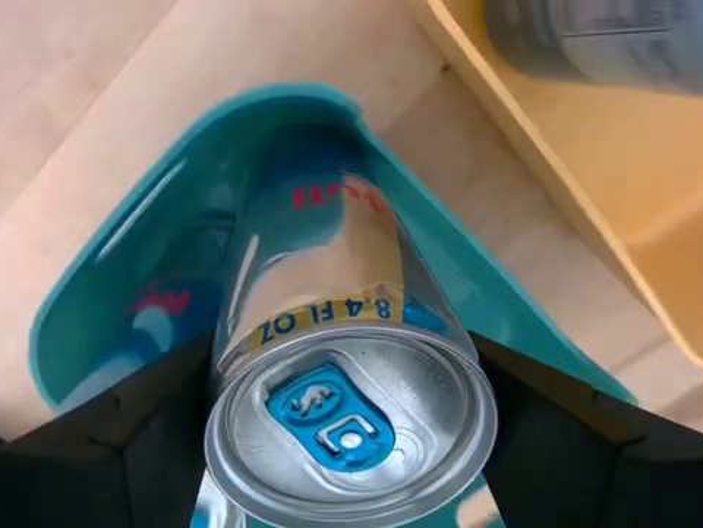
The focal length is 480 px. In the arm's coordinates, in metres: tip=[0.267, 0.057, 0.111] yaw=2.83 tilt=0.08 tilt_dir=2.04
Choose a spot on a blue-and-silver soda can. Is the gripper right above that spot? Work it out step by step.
Blue-and-silver soda can: at (336, 367)
Spot straight below the gripper: (346, 351)
Error right in the picture ≈ -0.006 m
Error up in the picture ≈ 0.015 m, ignoring height (the point only appears below the landing spot because of the viewpoint)
Picture right, in the arm's axes = (cos(yaw), sin(yaw)) = (cos(2.83), sin(2.83)) = (-0.952, 0.307)
Picture up, in the arm's axes = (-sin(yaw), cos(yaw)) = (-0.307, -0.952)
Move = error right × picture right + error up × picture up = -0.006 × (-0.952, 0.307) + 0.015 × (-0.307, -0.952) = (0.001, -0.016) m
New position = tip + move = (0.267, 0.057) + (0.001, -0.016) = (0.268, 0.041) m
Distance to move = √(0.001² + (-0.016)²) = 0.016 m
Lined up (within 0.02 m)? 0.016 < 0.02, so yes
